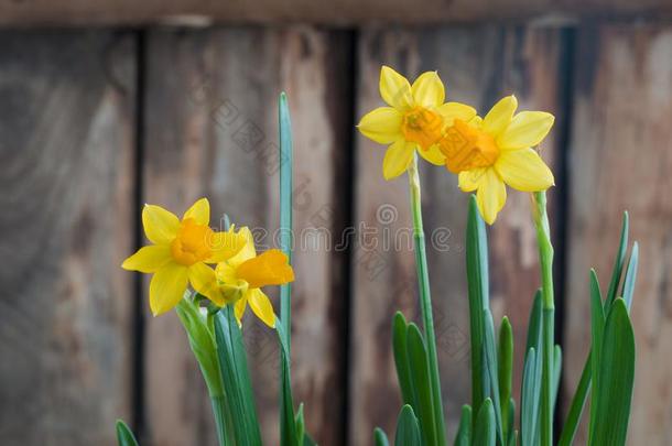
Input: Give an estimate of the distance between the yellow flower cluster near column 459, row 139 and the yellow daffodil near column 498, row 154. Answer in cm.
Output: 2.8
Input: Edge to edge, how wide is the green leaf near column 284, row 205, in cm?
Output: 0.6
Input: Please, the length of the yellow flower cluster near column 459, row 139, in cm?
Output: 9.1
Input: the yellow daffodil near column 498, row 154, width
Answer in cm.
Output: 5.6
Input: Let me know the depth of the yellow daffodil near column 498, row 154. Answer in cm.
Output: 66.3
